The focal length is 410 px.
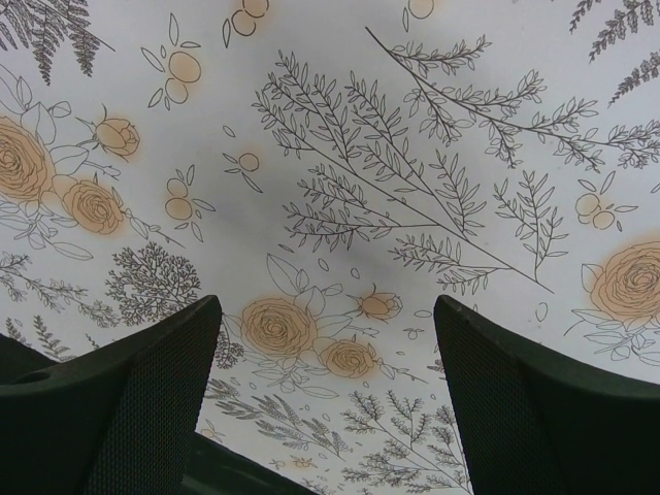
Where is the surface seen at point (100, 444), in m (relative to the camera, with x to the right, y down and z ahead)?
(-0.041, 0.035, 0.072)

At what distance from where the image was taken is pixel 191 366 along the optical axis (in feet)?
0.38

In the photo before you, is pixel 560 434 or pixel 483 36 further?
pixel 483 36

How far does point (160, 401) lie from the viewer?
3.82 inches

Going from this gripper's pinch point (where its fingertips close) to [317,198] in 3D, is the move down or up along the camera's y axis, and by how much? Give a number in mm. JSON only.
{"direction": "up", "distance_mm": 42}

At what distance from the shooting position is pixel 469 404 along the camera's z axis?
11.2 cm

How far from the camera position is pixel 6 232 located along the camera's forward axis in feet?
0.66

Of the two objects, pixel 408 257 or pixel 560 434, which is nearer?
pixel 560 434

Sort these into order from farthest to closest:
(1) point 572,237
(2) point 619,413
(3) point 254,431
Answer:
(3) point 254,431, (1) point 572,237, (2) point 619,413

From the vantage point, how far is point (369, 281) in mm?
192

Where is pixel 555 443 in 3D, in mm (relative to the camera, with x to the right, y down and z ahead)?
(39, 33, 69)

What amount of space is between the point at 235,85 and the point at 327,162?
1.83 inches

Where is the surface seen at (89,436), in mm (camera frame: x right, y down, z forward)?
(-42, 32, 69)

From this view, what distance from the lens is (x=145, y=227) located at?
19.2cm

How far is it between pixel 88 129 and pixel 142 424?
138 millimetres

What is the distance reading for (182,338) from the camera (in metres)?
0.11

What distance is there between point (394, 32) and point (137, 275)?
164 mm

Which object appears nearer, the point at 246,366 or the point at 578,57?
the point at 578,57

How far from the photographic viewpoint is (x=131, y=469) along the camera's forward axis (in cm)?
8.4

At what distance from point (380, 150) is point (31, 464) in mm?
142

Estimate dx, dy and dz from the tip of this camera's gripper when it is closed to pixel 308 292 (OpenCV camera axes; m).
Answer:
(-0.009, 0.001, 0.050)

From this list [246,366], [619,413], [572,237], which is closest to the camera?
[619,413]

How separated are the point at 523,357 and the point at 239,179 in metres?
0.13

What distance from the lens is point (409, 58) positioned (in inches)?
5.74

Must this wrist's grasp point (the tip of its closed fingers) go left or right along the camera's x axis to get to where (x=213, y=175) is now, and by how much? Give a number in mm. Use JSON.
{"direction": "left", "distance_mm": 49}

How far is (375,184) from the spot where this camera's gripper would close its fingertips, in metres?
0.06

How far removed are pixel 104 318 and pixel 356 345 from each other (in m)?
0.14
